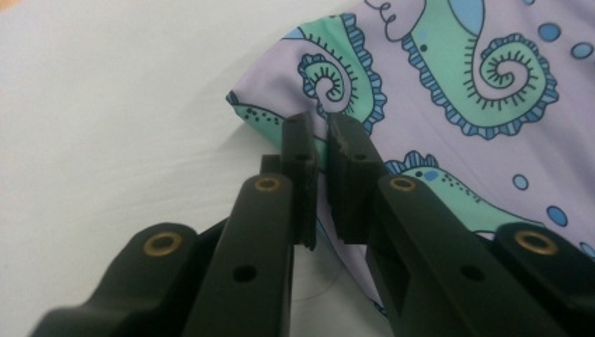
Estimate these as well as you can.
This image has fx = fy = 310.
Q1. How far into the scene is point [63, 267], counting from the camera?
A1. ~3.9 inches.

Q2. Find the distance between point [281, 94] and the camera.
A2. ~3.7 inches.

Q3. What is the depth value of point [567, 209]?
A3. ~4.0 inches.

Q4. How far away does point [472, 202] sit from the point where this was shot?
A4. ~3.8 inches.

